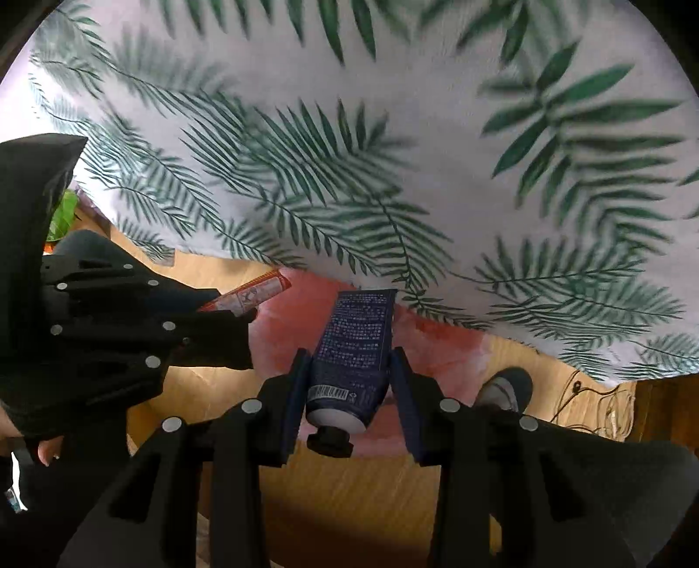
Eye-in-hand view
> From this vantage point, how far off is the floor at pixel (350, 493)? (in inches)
19.8
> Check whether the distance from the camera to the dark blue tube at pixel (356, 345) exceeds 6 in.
no
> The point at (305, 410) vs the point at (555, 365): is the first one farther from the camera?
no
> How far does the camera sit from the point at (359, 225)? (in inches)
6.9
